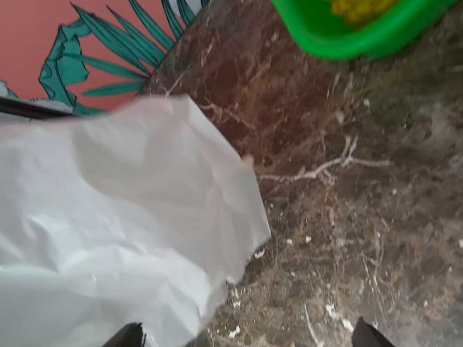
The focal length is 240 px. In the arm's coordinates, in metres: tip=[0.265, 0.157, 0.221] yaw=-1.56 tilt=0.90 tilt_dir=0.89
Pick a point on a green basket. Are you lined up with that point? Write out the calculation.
Green basket: pixel (320, 32)
Where the gripper would land if lowered vertically: (392, 256)
Offset right in the picture ≈ -0.031 m
Offset up in the picture ≈ 0.193 m
Picture right, in the arm's axes = (cos(yaw), sin(yaw)) = (cos(-1.56), sin(-1.56)) = (0.011, -1.000)
Picture up, in the arm's axes = (-sin(yaw), cos(yaw)) = (1.000, 0.011)
Move = offset right * picture right + offset up * picture up = -0.031 * (0.011, -1.000) + 0.193 * (1.000, 0.011) = (0.193, 0.033) m
Target = tip + move = (0.265, 0.157) + (0.193, 0.033) = (0.458, 0.190) m
Distance to move = sqrt(0.193^2 + 0.033^2) = 0.196 m
Lined up (within 0.02 m)? 0.196 >= 0.02, so no
